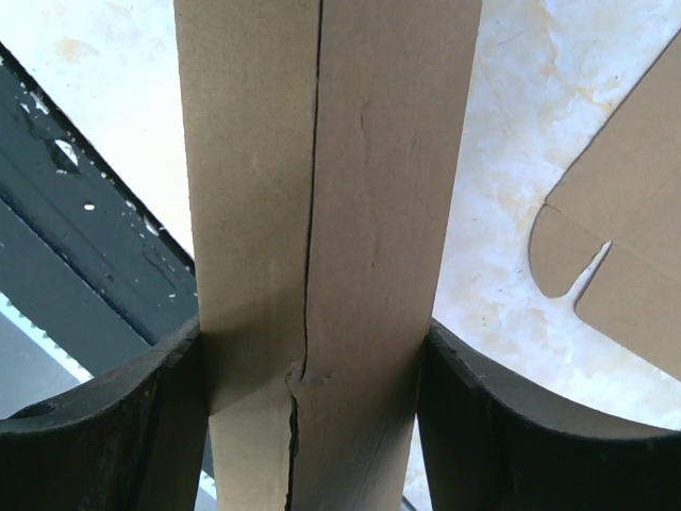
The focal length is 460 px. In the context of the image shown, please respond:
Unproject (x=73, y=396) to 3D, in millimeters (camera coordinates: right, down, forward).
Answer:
(-47, 25, 80)

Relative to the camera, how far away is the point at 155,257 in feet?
0.998

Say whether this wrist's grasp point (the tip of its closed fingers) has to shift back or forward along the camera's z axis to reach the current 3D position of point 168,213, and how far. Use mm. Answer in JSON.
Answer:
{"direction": "forward", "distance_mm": 145}

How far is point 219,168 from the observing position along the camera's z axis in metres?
0.093

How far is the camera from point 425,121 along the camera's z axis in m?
0.093

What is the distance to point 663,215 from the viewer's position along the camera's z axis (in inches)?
12.22

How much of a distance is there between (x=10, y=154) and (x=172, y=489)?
0.871ft

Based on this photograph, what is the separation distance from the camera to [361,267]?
97 millimetres

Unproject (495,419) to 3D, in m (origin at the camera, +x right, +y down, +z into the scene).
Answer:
(0.025, 0.027, 0.076)

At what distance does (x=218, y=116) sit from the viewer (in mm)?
89

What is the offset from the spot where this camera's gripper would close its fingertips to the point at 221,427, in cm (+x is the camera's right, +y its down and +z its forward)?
(-2.4, 2.5, -2.6)

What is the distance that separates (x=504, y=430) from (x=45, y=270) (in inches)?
12.50

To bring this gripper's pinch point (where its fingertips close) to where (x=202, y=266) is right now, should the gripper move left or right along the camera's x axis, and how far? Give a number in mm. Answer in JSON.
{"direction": "left", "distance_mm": 24}

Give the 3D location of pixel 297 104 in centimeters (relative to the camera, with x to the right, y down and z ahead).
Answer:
(-0.8, -2.6, 8.0)

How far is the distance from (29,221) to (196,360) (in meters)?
0.246

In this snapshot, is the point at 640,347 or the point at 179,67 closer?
the point at 179,67

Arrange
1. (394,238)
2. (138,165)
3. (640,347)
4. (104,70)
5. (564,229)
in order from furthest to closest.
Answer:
(640,347) → (564,229) → (138,165) → (104,70) → (394,238)

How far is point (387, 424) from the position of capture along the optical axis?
12.1 cm

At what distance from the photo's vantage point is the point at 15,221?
0.284 m

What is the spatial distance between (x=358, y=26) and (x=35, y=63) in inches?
10.22

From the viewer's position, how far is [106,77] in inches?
10.20

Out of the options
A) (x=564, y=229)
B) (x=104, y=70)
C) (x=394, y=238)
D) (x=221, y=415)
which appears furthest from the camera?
(x=564, y=229)

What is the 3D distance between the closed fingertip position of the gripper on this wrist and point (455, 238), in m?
0.188

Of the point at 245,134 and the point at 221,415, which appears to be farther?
the point at 221,415

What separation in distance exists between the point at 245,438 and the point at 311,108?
84 millimetres

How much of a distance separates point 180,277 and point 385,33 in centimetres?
26.5

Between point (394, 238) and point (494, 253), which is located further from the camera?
point (494, 253)
